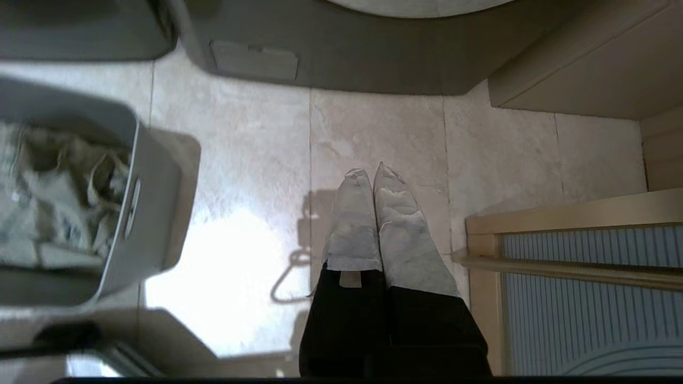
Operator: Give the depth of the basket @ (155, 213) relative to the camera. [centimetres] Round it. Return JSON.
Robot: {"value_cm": 53}
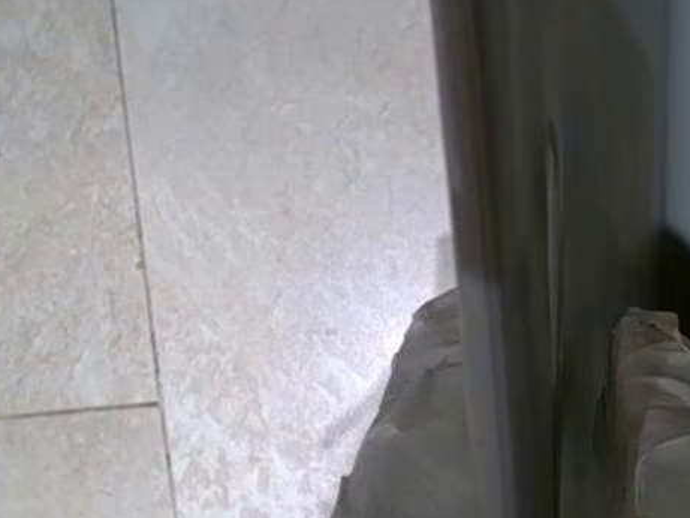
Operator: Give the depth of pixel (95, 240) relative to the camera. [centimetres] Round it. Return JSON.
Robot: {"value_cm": 80}
